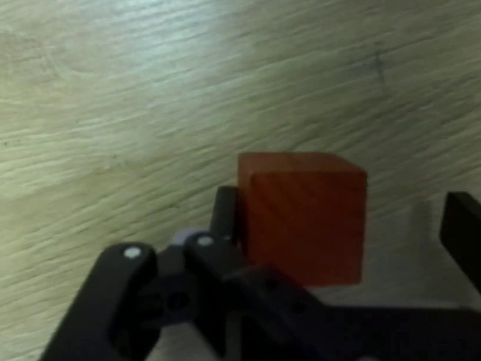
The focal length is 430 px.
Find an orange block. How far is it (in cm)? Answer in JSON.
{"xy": [305, 229], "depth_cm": 13.6}
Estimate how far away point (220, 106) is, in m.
0.17
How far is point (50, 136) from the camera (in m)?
0.16
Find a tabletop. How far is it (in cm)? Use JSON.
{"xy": [50, 103], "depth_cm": 15.9}
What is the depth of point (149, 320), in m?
0.11
